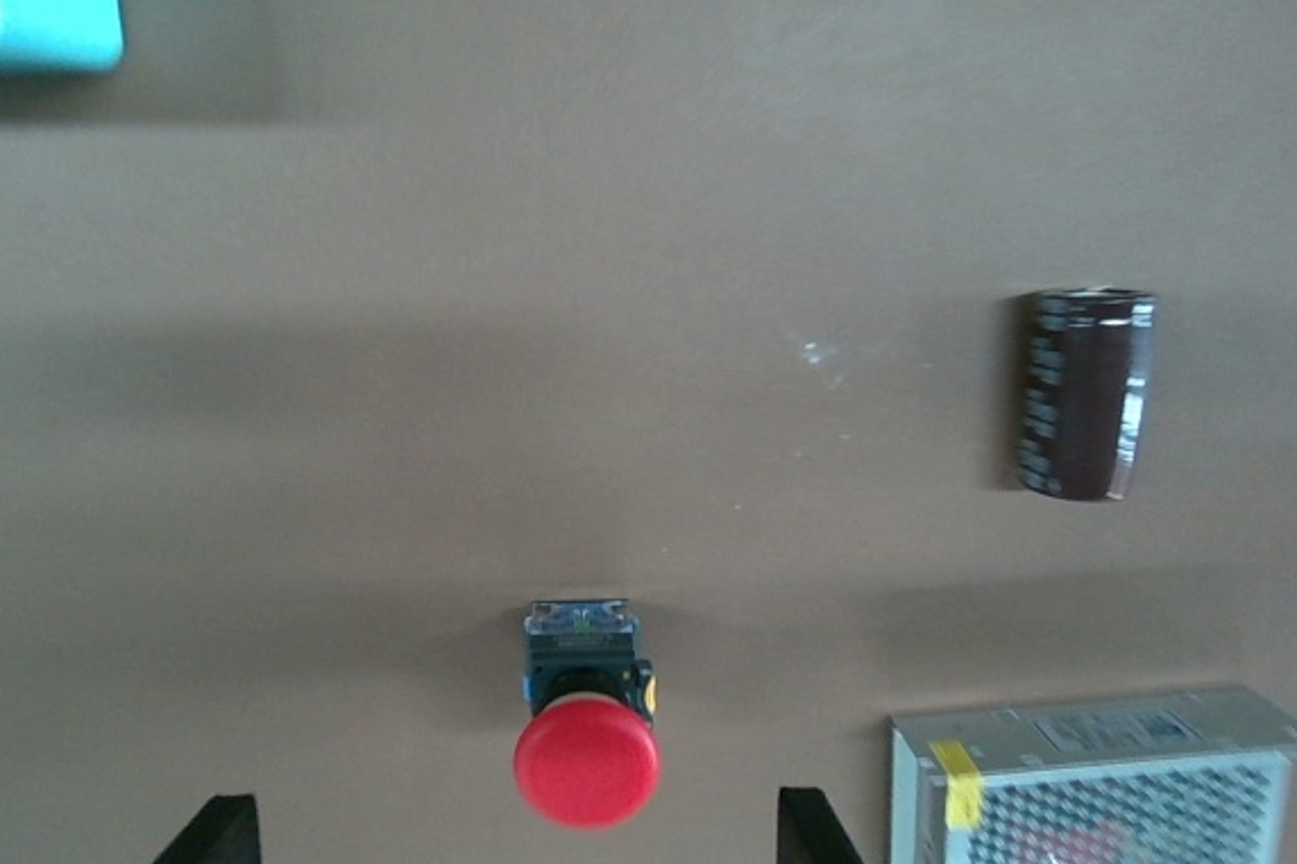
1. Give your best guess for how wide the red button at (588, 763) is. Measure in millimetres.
Something like 37 mm.
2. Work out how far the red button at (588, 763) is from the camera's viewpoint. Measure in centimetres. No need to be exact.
About 23 cm.
